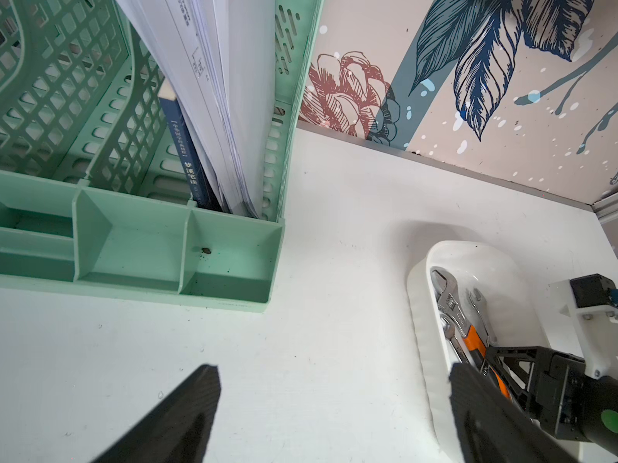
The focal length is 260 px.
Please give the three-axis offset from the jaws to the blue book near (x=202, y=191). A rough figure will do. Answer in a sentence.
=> Go 12 cm left, 1 cm up and 16 cm forward.
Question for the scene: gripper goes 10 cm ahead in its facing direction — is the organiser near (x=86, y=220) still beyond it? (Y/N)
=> Y.
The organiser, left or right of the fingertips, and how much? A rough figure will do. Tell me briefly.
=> Should be 21 cm left.
